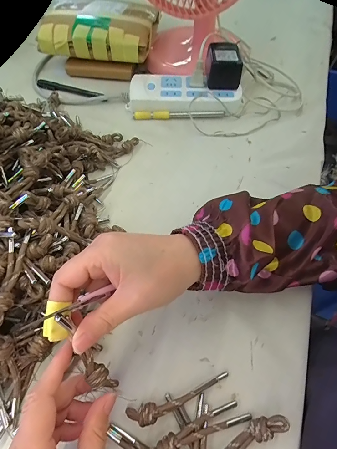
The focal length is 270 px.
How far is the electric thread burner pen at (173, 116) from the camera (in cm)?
43.3
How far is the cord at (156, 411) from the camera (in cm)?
23.1
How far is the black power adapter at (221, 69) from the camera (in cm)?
44.5
